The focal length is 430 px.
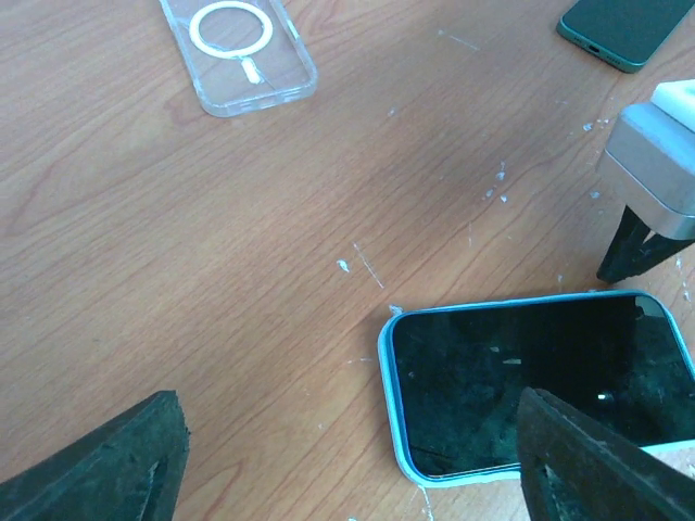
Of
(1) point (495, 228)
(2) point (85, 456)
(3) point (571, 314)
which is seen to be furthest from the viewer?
(1) point (495, 228)

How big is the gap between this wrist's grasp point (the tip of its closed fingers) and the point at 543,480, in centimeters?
4.0

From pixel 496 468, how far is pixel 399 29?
0.949ft

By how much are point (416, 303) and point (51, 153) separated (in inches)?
8.63

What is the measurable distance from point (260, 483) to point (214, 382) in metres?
0.05

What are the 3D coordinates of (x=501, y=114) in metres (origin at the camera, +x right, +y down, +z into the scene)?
(0.105, -0.098, 0.282)

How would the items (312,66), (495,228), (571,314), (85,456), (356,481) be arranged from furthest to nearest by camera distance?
(312,66) > (495,228) > (571,314) > (356,481) > (85,456)

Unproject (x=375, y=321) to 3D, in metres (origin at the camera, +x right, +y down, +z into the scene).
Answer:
(0.016, 0.030, 0.212)

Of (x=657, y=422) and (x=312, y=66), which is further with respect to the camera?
(x=312, y=66)

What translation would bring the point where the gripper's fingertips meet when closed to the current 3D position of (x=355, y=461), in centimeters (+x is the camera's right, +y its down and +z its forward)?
(0.4, 5.2, 9.0)

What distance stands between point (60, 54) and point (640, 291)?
370mm

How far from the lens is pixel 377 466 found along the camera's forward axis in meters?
0.18

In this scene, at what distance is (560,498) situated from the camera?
0.256 feet

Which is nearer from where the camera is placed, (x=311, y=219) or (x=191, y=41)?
(x=311, y=219)

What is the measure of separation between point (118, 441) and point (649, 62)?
0.41 meters

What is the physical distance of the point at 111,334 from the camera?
198 millimetres

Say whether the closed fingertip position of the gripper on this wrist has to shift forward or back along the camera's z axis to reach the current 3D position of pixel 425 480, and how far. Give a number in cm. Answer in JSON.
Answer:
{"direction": "forward", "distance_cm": 7.8}

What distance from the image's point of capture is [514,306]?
208mm

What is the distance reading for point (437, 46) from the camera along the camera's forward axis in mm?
305

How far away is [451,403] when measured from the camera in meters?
0.19

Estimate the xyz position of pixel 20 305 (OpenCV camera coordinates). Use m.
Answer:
(-0.154, 0.021, 0.200)

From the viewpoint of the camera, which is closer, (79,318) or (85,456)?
(85,456)

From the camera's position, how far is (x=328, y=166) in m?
0.25

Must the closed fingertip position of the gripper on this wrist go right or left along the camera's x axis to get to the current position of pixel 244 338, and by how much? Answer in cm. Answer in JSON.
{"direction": "left", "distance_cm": 4.9}

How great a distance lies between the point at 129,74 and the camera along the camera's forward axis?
26.7cm

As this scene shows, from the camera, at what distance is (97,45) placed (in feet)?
0.90

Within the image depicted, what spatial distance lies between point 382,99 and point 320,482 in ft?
0.74
